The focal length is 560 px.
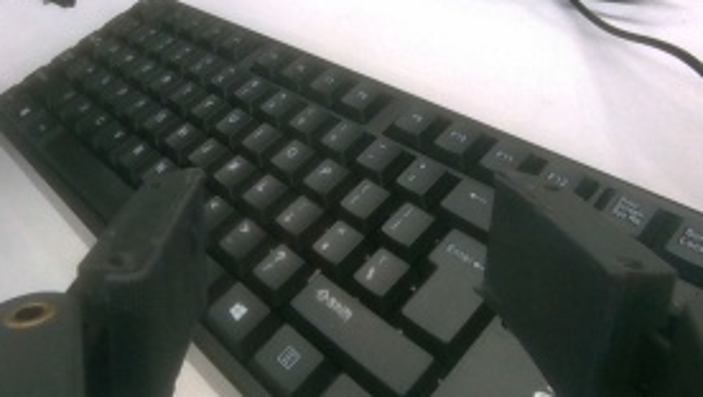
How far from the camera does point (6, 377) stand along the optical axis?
5.6 centimetres

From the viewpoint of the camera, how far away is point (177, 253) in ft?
0.268

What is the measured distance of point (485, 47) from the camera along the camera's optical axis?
27.5 cm

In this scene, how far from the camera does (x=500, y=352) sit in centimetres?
15.6

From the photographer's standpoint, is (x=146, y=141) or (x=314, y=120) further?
(x=146, y=141)

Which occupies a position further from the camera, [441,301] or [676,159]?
[676,159]

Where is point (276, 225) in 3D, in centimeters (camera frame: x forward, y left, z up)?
(19.5, 2.7, -0.9)

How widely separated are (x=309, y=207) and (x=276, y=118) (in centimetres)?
5.4

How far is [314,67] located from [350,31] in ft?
0.216

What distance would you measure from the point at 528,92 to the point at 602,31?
5.4 centimetres

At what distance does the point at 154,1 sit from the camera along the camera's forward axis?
327 mm

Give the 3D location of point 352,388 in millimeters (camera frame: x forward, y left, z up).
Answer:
(154, 0, -52)

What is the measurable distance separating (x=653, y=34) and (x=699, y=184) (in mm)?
90

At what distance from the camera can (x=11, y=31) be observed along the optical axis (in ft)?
1.253

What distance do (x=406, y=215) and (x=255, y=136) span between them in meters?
0.076

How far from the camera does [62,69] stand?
11.67 inches

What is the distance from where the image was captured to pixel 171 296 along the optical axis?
0.258ft

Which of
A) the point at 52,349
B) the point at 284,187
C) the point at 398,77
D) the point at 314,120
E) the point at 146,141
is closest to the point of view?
the point at 52,349

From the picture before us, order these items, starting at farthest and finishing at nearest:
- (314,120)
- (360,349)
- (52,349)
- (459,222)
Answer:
1. (314,120)
2. (459,222)
3. (360,349)
4. (52,349)

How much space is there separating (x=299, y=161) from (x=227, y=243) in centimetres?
4.2

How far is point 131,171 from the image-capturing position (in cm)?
22.8

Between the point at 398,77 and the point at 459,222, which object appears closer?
the point at 459,222

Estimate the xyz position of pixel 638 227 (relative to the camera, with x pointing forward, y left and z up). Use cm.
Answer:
(17.0, -8.3, -0.8)
